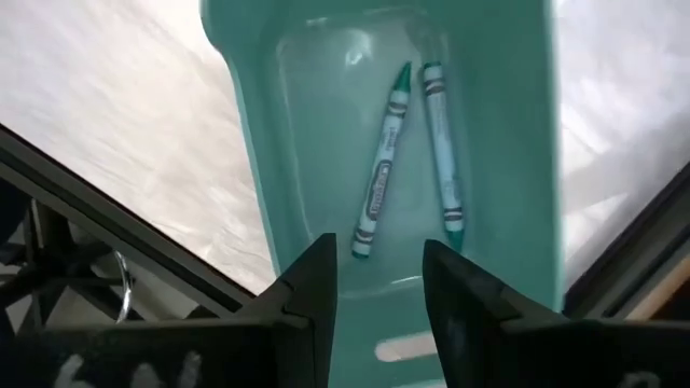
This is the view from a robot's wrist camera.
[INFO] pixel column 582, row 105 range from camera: 176 mm.
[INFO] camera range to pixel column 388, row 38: 156 mm.
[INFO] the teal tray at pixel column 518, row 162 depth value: 133 mm.
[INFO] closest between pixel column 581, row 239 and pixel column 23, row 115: Pixel column 23, row 115.
